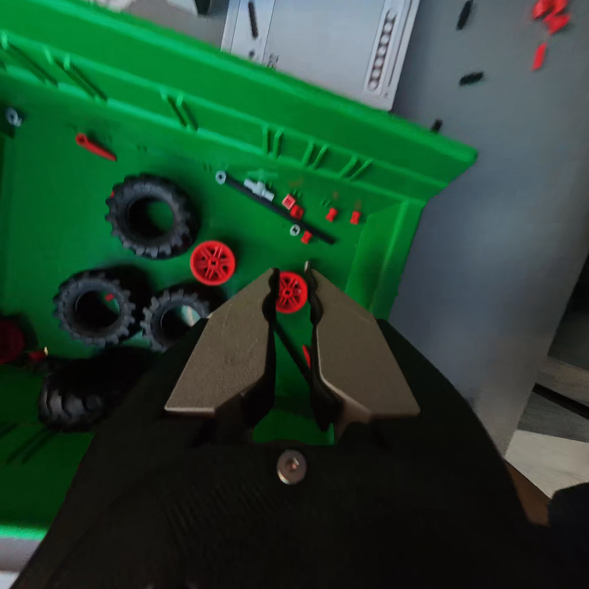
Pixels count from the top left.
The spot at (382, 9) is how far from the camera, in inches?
Roughly 6.9 inches.
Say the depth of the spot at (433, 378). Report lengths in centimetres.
Roughly 7.2 centimetres.
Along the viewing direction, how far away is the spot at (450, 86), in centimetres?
Roughly 19.7 centimetres.
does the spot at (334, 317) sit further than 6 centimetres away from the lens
Yes.
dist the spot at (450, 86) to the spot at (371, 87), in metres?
Roughly 0.073 metres.
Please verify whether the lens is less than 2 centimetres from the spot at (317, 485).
No.
